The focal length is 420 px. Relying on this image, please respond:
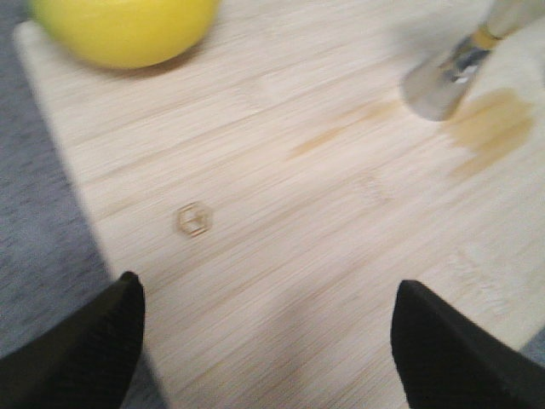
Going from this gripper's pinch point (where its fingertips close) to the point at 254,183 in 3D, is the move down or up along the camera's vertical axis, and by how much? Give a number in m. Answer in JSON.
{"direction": "up", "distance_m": 0.035}

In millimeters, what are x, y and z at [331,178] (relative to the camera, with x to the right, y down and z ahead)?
(32, -5, 229)

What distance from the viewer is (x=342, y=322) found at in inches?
7.80

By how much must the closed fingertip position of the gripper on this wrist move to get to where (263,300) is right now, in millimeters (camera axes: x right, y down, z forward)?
(-4, 19, 77)

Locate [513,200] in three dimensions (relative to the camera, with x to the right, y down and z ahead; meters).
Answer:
(0.143, 0.008, 0.252)

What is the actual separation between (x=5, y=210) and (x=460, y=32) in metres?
0.305

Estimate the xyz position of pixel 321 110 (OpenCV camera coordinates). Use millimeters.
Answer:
(28, -45, 246)

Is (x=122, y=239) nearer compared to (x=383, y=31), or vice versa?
(x=122, y=239)

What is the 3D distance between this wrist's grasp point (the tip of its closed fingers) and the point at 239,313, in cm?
7.8

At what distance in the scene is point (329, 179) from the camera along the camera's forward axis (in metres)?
0.228

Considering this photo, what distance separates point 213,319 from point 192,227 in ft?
0.141

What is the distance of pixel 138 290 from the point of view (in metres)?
0.104

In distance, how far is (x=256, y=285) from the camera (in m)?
0.195

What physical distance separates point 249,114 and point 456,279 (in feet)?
0.463

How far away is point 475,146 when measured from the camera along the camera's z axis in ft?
0.861

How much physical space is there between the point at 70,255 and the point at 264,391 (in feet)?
0.357

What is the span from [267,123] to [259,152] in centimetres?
2.0

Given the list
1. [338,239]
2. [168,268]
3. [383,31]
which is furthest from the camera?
[383,31]

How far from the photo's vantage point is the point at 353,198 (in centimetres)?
22.7

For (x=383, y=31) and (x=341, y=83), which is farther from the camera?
(x=383, y=31)

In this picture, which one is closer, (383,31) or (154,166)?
(154,166)

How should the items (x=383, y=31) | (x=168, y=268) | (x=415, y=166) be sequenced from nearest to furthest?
(x=168, y=268)
(x=415, y=166)
(x=383, y=31)

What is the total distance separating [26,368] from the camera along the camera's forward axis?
0.069m

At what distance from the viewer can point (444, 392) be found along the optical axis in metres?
0.088

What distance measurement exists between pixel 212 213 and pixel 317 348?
0.079 m

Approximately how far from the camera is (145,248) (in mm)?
190

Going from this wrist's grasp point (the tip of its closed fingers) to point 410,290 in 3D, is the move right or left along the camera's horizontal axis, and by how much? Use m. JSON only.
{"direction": "right", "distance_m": 0.035}
